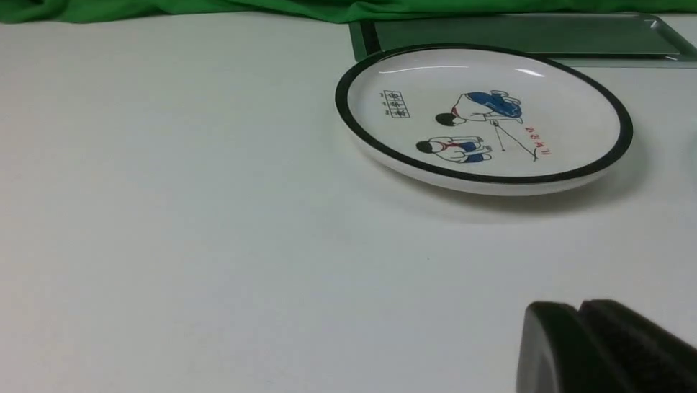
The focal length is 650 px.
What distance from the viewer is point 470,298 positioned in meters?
0.320

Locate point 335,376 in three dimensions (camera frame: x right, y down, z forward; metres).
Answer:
(-0.005, 0.077, 0.278)

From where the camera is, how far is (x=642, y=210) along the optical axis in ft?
1.269

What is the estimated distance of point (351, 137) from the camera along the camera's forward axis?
0.438 meters

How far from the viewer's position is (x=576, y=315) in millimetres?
110

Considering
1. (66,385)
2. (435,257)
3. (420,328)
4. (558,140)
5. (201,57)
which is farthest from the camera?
(201,57)

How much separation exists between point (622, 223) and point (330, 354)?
0.631ft

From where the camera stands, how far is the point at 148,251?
1.105ft

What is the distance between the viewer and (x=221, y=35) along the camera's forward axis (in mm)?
570

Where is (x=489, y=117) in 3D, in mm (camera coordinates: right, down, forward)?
(98, -55, 455)

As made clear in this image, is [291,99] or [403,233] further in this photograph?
[291,99]

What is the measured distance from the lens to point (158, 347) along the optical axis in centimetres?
28.7

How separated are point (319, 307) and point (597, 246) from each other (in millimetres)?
157

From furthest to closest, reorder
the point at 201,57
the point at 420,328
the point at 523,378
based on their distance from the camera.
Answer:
the point at 201,57, the point at 420,328, the point at 523,378

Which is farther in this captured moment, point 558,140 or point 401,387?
point 558,140

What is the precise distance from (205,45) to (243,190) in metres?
0.218

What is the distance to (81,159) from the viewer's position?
1.324ft

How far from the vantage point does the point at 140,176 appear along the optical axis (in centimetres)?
39.2

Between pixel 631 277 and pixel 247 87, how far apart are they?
11.63 inches

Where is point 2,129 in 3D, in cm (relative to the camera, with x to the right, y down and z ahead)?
(-23.1, -4.5, 42.8)

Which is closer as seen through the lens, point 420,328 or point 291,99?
point 420,328

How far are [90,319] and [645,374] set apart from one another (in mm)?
261

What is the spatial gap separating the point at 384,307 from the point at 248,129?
7.23 inches
